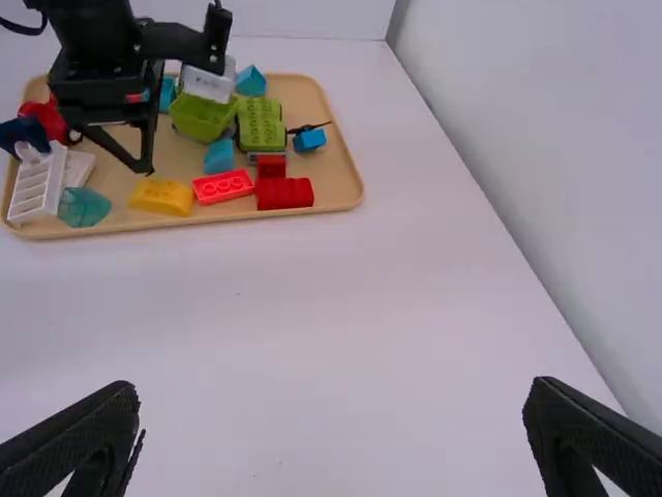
Which of the white grille at [38, 188] and the blue block at [309, 139] is at the greater distance from the camera? Answer in a sentence. Answer: The blue block sits farther back.
I'm trying to figure out if the green plate at [260, 124] or point [636, 217] is closer to the camera. Which? Answer in a sentence. Answer: The nearer one is point [636, 217].
Tell me how far into the scene the red block at [284, 195] sits, measured from the camera. Round it. Answer in a sentence. Answer: Its depth is about 45 centimetres.
Please tell me the depth of point [152, 461] as seen from the camera. Round it. Tell me briefly. Answer: Somewhere near 30 centimetres.
